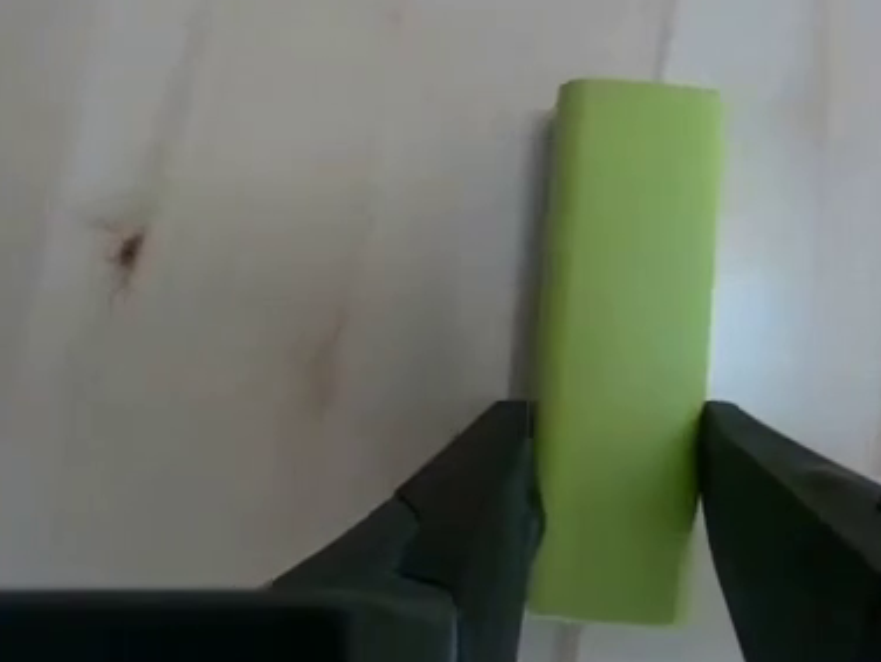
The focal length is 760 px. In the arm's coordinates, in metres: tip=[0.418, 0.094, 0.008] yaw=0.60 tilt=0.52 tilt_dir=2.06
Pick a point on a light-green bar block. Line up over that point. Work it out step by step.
Light-green bar block: pixel (628, 299)
Spot straight below the gripper: (620, 431)
Gap right in the image ≈ 0.000 m
Gap up in the image ≈ 0.018 m
Image right, in the arm's axes = (cos(yaw), sin(yaw)) = (cos(0.60), sin(0.60)) = (0.825, 0.565)
Image up, in the arm's axes = (-sin(yaw), cos(yaw)) = (-0.565, 0.825)
Move = gap right · image right + gap up · image up = 0.000 · (0.825, 0.565) + 0.018 · (-0.565, 0.825) = (-0.010, 0.015) m
New position = tip + move = (0.418, 0.094) + (-0.010, 0.015) = (0.408, 0.109) m
Distance to move = √((-0.010)² + 0.015²) = 0.018 m
Lined up already (within 0.02 m)? 0.018 < 0.02, so yes
